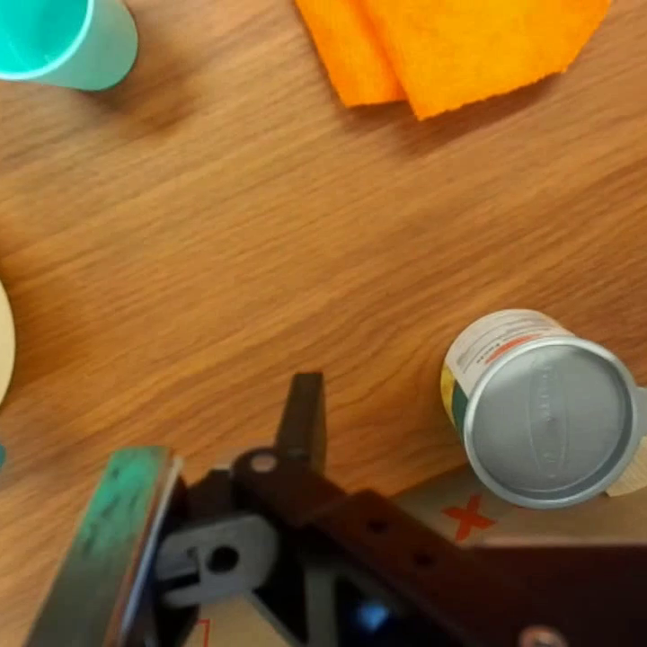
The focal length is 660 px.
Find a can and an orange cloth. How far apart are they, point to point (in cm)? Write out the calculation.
Can: at (550, 410), depth: about 22.9 cm
Orange cloth: at (366, 84), depth: about 24.6 cm
Gap in the image plane: about 13.6 cm
Depth gap = 24.6 - 22.9 = 1.7 cm
Distance = sqrt(gap in the image plane^2 + depth gap^2) = sqrt(13.6^2 + 1.7^2) = 13.7 cm
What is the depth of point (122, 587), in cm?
8.5
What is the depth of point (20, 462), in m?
0.284
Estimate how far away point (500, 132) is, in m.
0.271
